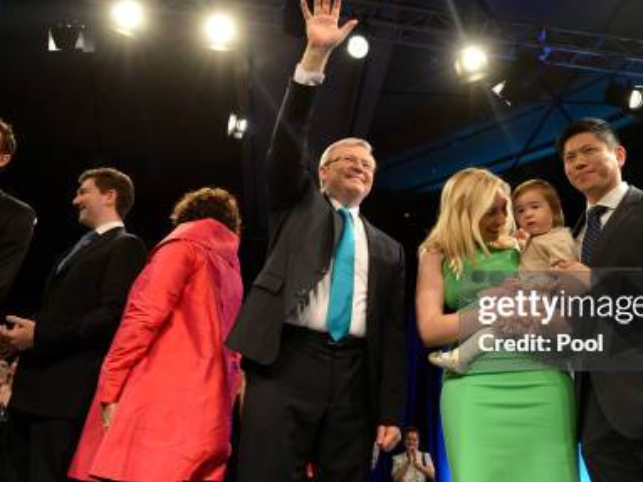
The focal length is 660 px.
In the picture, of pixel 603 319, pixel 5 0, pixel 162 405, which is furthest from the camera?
pixel 5 0

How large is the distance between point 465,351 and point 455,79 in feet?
15.2

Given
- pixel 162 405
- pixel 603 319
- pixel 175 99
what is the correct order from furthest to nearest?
1. pixel 175 99
2. pixel 162 405
3. pixel 603 319

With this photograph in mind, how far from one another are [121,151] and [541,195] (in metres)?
6.32

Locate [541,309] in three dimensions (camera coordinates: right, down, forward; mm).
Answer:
(629, 197, 1866)

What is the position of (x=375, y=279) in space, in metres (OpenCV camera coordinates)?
(0.18, 0.13, 2.19)

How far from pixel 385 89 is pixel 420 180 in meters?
2.23

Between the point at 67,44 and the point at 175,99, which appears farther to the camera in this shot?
the point at 175,99

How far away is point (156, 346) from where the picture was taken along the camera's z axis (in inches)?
91.5

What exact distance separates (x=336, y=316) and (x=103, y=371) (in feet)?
2.74

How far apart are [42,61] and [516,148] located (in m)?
5.05

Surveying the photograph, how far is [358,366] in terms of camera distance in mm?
2067

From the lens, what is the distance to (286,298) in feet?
6.74

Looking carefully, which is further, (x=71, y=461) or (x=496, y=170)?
(x=496, y=170)

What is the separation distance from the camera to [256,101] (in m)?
6.52

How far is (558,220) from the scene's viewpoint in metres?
2.68

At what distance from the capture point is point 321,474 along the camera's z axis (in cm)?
197

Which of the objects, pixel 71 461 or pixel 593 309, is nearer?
pixel 593 309

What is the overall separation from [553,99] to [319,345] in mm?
5252

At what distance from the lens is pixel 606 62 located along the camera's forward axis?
516cm

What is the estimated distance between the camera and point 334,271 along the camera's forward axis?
215 cm

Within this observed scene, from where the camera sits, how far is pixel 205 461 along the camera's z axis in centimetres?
220

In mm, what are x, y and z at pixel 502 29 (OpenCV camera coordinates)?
(1405, -1639, 4974)
